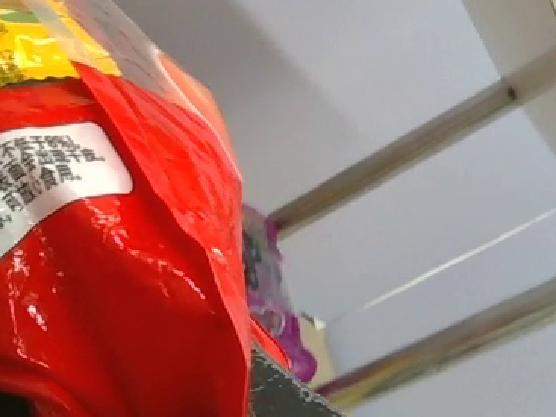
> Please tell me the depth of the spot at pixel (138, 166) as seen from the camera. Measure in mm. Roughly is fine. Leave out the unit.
80
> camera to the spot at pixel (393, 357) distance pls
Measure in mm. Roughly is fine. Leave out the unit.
449
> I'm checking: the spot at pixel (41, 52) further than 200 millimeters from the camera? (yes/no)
no
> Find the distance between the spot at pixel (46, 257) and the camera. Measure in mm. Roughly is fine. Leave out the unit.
74
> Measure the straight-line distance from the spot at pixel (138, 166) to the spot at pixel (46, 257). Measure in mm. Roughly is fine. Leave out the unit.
16
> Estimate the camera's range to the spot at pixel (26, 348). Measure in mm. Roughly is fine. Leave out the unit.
71
